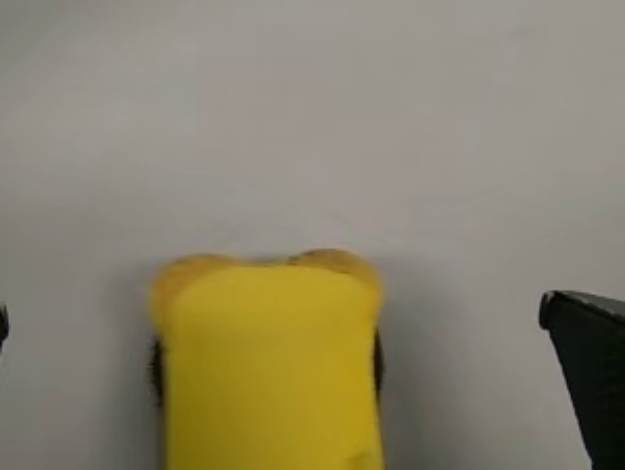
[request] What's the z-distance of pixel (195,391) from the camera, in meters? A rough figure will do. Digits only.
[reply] 0.12
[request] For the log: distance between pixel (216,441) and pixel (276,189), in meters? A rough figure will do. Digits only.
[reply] 0.05
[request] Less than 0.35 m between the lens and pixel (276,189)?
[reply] Yes.
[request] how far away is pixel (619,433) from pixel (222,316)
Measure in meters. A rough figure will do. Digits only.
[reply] 0.05
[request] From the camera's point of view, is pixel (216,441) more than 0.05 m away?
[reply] Yes.
